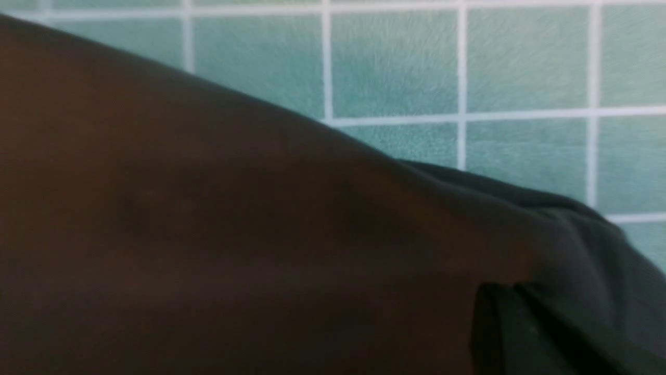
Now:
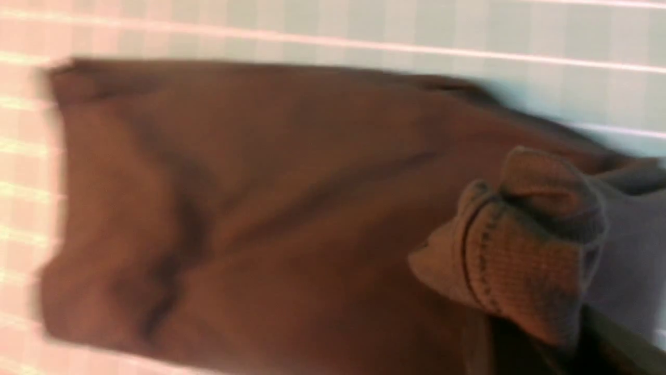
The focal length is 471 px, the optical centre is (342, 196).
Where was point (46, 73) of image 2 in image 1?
out of view
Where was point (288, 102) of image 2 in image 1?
out of view
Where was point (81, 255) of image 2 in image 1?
out of view
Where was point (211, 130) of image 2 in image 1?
out of view
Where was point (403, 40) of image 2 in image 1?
out of view
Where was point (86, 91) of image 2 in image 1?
out of view
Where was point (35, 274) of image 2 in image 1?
out of view
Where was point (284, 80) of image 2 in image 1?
out of view
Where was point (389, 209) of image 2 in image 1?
out of view
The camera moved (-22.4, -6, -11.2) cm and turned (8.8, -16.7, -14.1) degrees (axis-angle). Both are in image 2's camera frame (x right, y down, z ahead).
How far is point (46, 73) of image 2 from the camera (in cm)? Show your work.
Same point in image 1: out of view, so can't triangulate
Estimated depth ~ 44.3 cm
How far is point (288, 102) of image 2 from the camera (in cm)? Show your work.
Same point in image 1: out of view, so can't triangulate
Estimated depth ~ 35.8 cm
